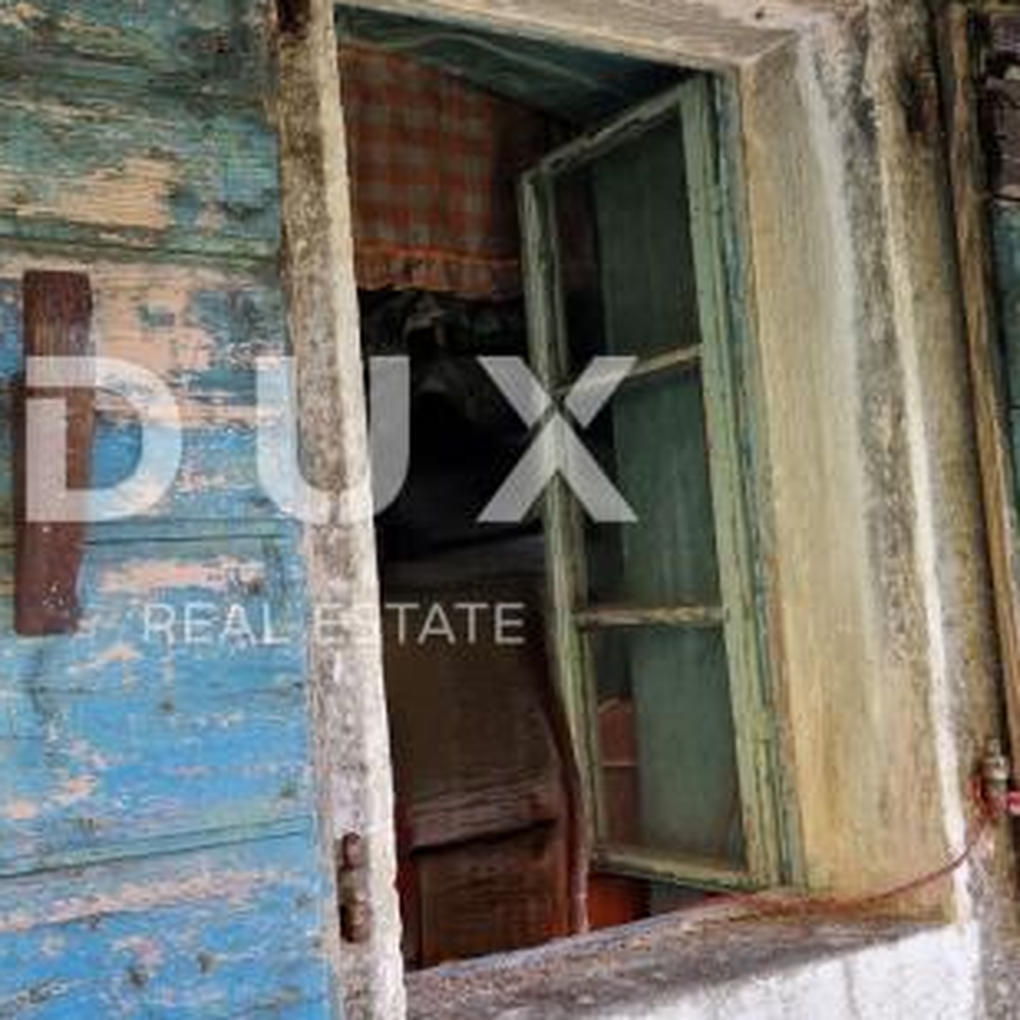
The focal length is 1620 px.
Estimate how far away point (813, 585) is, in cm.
136.3
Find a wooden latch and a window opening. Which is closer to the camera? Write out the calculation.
Wooden latch: pixel (51, 536), depth ≈ 90.7 cm
Window opening: pixel (546, 582), depth ≈ 168.4 cm
Compare the depths: 90.7 < 168.4
Answer: wooden latch
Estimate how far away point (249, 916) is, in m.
0.962
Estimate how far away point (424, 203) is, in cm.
161.7
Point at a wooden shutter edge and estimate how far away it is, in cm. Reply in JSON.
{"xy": [995, 457], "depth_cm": 132.6}
